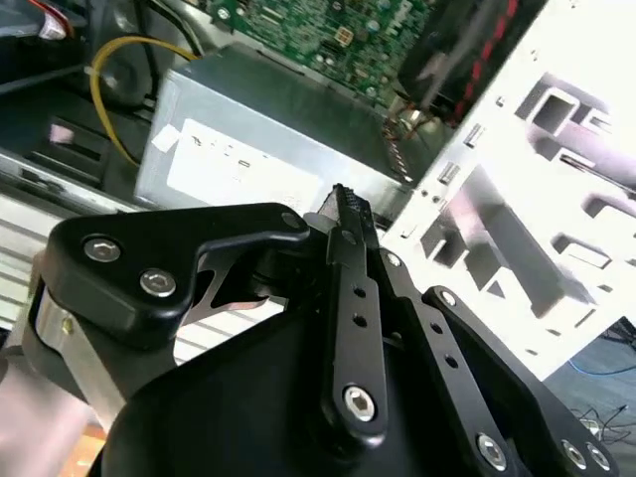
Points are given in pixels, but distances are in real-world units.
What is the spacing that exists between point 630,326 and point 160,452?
1.542 meters

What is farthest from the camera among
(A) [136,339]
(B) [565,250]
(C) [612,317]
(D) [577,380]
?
(D) [577,380]

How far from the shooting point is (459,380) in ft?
0.268

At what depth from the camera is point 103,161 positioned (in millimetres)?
223

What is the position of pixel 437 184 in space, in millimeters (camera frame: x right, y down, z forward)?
(62, -26, 203)

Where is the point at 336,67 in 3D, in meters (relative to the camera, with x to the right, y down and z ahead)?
(0.016, -0.137, 0.320)

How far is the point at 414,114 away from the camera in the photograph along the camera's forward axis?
29.0cm

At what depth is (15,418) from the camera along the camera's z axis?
0.383m

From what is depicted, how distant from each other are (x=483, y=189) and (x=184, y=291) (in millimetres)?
359

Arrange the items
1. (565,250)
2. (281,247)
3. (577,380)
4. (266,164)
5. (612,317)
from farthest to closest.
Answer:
(577,380), (612,317), (565,250), (266,164), (281,247)

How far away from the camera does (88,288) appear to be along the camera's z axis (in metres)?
0.071

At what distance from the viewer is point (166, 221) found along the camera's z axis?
9.3cm

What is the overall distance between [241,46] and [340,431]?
320 millimetres

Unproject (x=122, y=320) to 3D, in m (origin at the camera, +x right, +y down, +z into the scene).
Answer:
(-0.035, 0.016, 0.071)

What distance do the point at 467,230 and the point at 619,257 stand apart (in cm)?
17.0

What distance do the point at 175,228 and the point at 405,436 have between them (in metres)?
0.066

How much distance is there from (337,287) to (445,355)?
29 millimetres

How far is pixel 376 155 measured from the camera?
0.238 metres

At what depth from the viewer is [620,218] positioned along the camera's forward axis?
376mm

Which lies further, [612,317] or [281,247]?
[612,317]

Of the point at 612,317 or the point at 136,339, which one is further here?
the point at 612,317

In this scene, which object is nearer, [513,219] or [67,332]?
[67,332]

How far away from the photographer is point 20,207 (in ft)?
0.724
